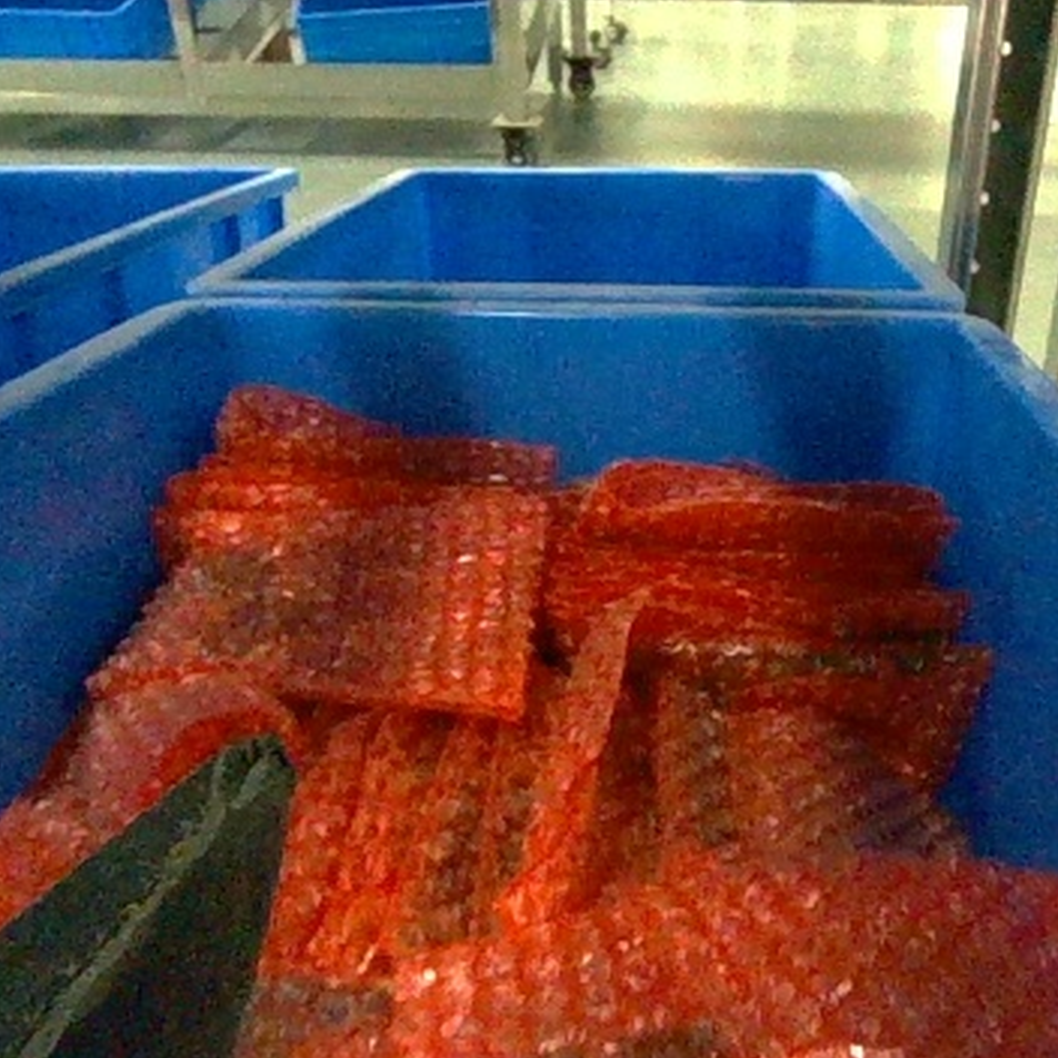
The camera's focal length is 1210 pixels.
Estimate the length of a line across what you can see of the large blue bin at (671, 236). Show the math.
True size ~ 34.9 cm
Edges: (291, 230), (910, 241)
Size in pixels = sqrt((910 - 291)**2 + (241 - 230)**2) = 619 px
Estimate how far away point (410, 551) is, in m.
0.425
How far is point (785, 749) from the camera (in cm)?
38.6
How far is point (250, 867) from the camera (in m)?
0.091
